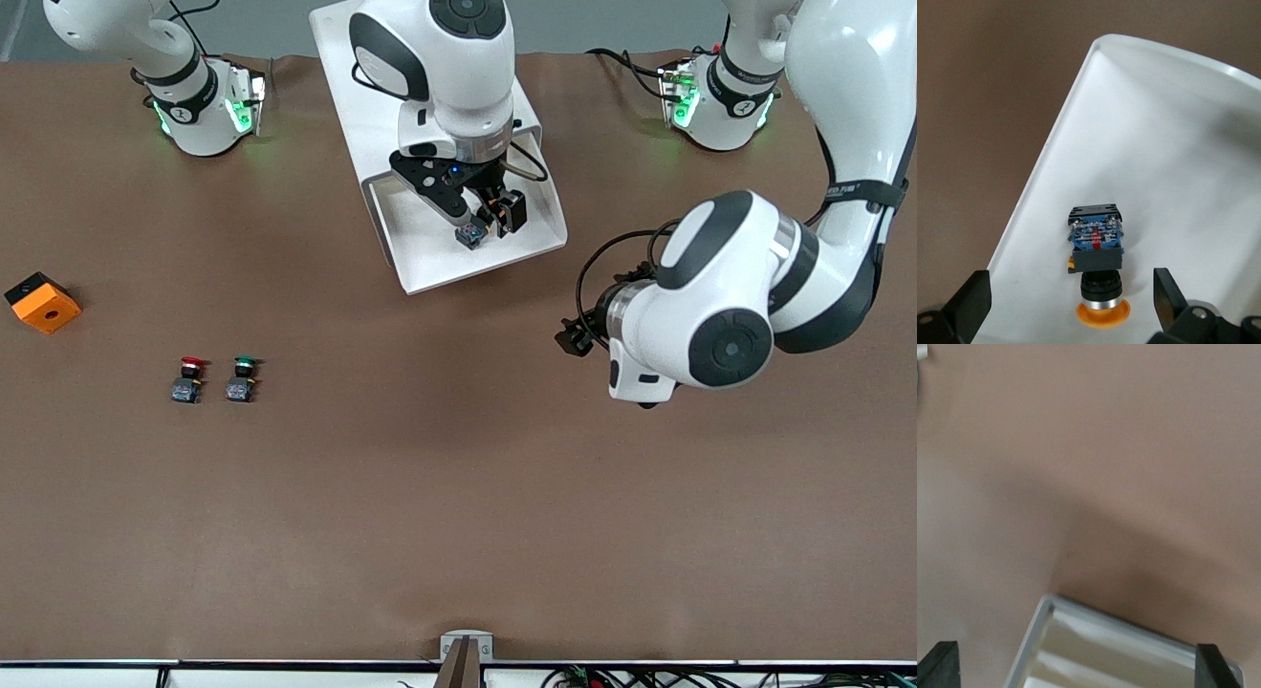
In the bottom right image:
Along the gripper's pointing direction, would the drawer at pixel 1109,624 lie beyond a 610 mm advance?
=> no
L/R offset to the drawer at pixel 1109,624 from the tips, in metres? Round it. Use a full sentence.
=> In the left-right direction, the drawer at pixel 1109,624 is displaced from the claw by 0.02 m right.
